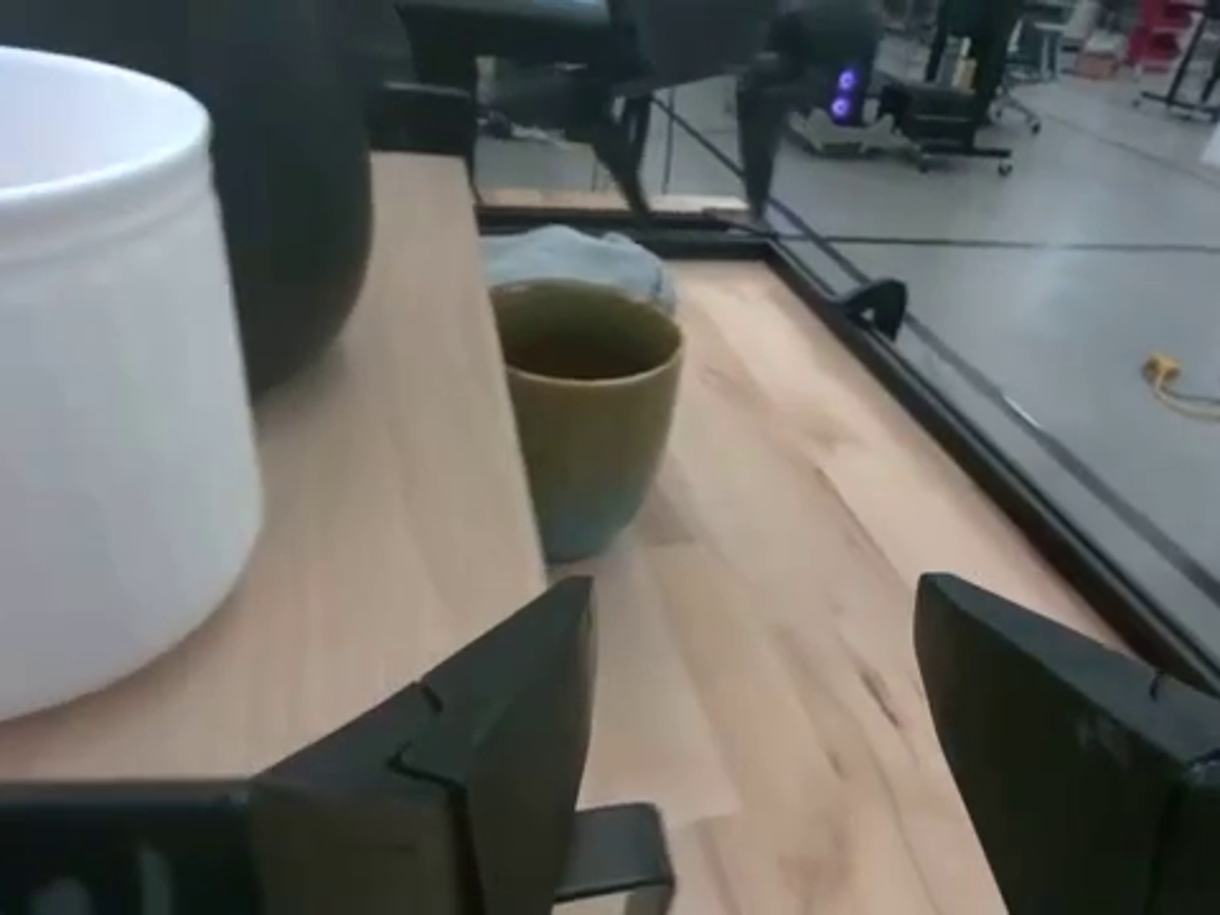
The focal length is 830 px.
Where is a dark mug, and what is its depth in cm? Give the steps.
Position in the image: (588, 339)
Edge pixels: (580, 282), (625, 524)
Apparent size = sqrt((625 - 580)**2 + (524 - 282)**2) = 246 px
True size ~ 12.0 cm
Distance from the camera = focal length * true size / apparent size = 830 * 12.0 / 246 = 40.5 cm
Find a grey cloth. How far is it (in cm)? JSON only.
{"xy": [555, 252], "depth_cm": 65.3}
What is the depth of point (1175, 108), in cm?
579.5
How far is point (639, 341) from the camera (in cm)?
40.1
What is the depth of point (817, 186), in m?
4.12
